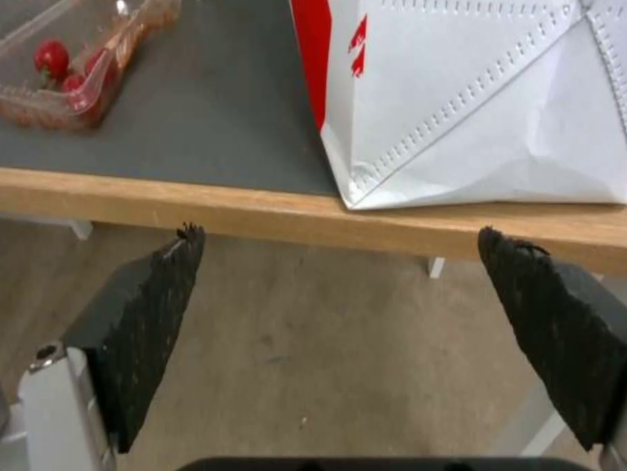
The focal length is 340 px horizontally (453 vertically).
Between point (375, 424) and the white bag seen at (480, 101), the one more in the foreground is the white bag seen at (480, 101).
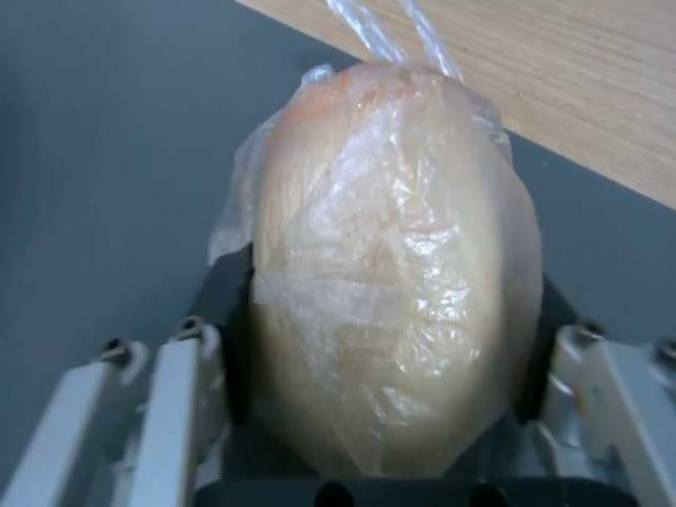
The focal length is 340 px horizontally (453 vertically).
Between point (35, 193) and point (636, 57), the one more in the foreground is point (35, 193).
